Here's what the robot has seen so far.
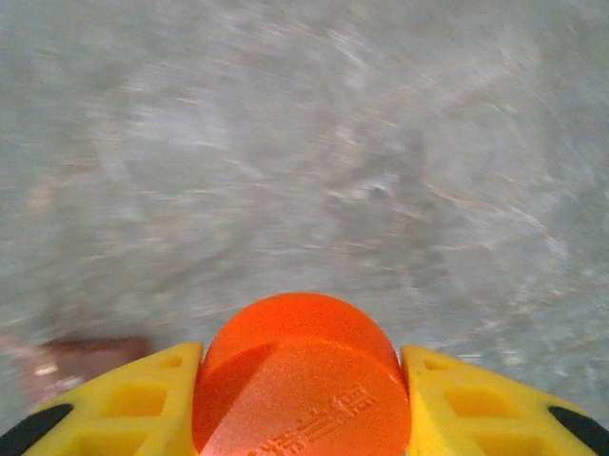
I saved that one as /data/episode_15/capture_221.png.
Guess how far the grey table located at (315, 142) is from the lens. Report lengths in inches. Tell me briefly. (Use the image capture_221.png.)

Around 7 inches.

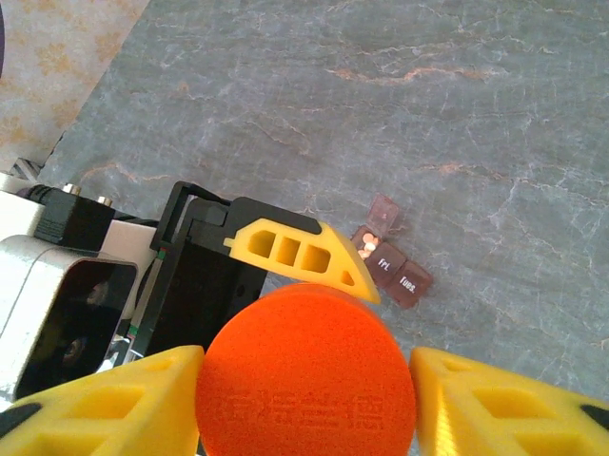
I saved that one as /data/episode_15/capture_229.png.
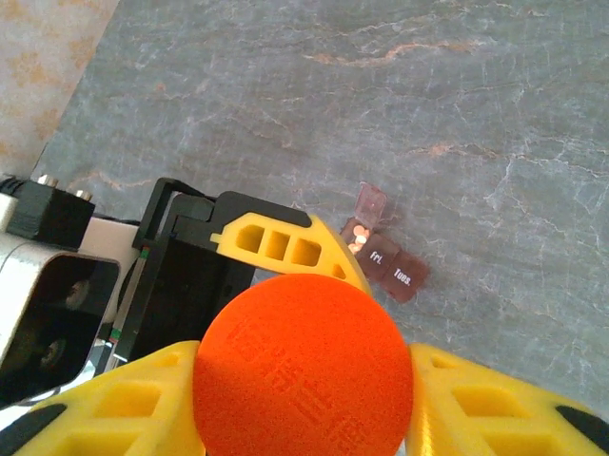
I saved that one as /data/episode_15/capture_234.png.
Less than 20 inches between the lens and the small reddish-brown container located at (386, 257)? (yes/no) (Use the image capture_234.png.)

Yes

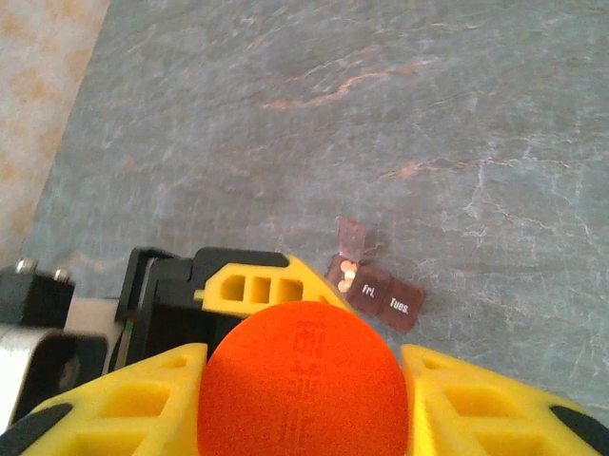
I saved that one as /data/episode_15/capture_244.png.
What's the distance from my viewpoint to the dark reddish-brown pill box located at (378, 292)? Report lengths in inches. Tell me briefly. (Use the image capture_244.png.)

Estimated at 12 inches.

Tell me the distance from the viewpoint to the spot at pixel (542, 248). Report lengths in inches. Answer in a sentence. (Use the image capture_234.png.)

I'd estimate 12 inches.

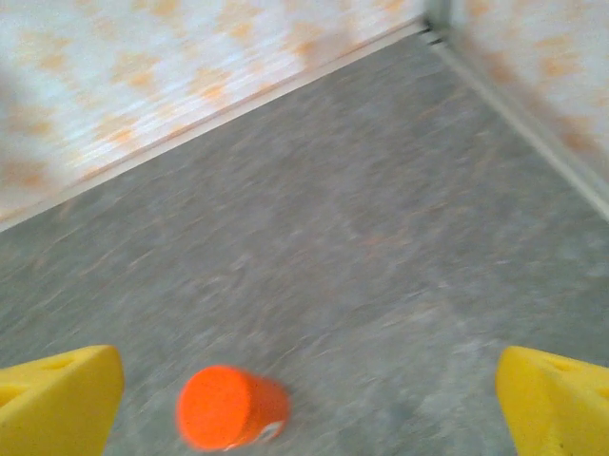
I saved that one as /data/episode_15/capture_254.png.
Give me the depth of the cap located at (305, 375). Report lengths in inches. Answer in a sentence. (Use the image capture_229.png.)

The camera is 3 inches from the cap located at (305, 375).

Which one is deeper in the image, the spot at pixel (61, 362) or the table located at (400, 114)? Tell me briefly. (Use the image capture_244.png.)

The table located at (400, 114).

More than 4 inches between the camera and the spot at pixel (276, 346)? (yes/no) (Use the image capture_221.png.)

No

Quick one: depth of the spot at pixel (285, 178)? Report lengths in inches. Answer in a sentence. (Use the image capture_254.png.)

I'd estimate 18 inches.

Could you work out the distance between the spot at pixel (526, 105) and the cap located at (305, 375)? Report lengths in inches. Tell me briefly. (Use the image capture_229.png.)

Straight line: 14 inches.

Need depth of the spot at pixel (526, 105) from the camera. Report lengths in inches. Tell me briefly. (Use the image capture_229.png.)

Roughly 14 inches.

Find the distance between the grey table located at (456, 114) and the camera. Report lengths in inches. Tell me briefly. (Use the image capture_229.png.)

Somewhere near 15 inches.

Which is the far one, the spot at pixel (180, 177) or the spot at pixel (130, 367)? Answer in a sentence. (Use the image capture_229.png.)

It's the spot at pixel (180, 177).

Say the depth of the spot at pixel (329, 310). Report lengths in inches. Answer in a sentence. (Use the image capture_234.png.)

It's about 3 inches away.

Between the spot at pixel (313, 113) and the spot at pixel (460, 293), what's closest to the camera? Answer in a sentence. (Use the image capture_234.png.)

It looks like the spot at pixel (460, 293) is nearer.

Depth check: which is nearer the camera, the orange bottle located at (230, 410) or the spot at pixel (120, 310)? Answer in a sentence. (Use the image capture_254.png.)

The closer one is the orange bottle located at (230, 410).

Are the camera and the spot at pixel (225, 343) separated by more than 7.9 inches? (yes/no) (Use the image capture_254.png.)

Yes

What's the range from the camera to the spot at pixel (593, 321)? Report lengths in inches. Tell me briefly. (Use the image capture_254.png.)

Depth: 12 inches.

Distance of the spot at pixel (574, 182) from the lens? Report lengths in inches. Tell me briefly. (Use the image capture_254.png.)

Maybe 15 inches.

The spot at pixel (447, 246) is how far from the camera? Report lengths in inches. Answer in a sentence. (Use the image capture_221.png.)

That's 7 inches.

